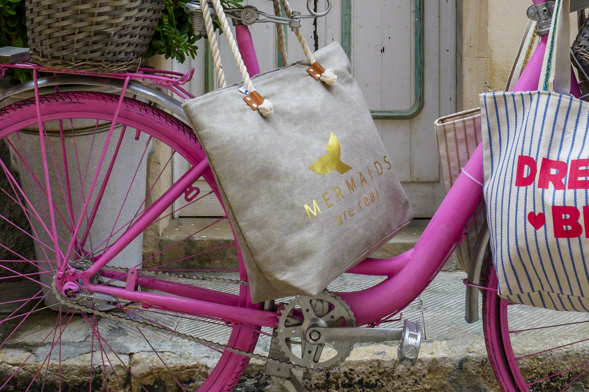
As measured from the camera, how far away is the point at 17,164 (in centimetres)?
300

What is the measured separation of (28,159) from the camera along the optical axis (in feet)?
10.2

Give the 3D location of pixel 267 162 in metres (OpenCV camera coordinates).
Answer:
(-0.05, -0.07, 2.20)

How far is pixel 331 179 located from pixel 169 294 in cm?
55

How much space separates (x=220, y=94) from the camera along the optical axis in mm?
2177

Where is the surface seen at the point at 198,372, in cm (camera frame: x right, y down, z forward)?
(-27, 50, 305)

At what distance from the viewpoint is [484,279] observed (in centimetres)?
243

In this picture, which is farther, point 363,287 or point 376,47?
point 376,47

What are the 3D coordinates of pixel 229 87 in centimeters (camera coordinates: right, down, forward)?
(-13, -23, 220)

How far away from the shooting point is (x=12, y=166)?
3.65 m

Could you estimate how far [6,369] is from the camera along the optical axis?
310 centimetres

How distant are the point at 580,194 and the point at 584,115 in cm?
18

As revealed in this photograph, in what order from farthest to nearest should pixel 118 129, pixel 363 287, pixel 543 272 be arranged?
pixel 118 129 > pixel 363 287 > pixel 543 272

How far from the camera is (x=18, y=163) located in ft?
9.75

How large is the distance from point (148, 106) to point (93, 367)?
2.96 ft

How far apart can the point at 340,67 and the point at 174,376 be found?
115 centimetres

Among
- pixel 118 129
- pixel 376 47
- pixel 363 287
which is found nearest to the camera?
pixel 363 287

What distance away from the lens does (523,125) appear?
2.15 m

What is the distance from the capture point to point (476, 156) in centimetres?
236

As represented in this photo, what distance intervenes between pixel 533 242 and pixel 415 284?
407 millimetres

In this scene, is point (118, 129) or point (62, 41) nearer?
point (62, 41)

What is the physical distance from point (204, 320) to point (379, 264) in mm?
471

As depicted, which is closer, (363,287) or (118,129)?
(363,287)
